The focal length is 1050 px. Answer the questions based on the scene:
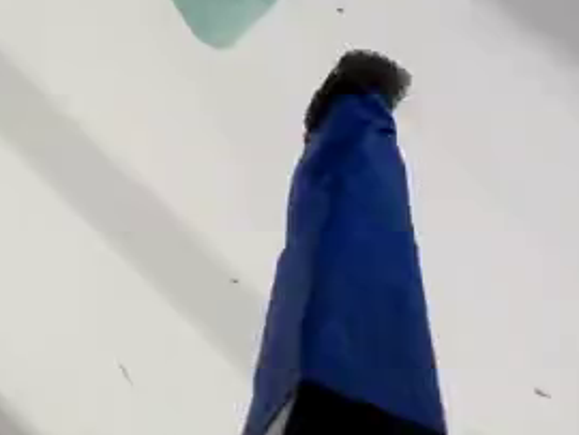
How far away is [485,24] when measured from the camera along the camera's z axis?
0.690ft

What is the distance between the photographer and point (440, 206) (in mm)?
241

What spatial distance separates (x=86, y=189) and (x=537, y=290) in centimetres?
14.3

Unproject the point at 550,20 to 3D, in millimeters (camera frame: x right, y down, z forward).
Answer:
(51, -39, 203)

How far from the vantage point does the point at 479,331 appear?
0.26 metres

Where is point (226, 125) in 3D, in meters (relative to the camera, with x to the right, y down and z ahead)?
(-0.016, -0.024, 0.268)

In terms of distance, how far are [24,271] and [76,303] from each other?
0.87 inches

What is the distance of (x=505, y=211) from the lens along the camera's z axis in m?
0.23

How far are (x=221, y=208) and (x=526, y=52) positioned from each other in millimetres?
107

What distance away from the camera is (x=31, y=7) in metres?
0.29

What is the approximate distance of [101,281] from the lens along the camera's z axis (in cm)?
33.9

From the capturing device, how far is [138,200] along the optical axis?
30.7cm

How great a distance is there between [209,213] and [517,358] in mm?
92

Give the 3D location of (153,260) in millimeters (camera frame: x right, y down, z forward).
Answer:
(-41, 13, 318)

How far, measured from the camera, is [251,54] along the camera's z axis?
0.25 meters

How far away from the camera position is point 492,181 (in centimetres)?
23.0

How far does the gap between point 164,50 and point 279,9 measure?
0.04 m
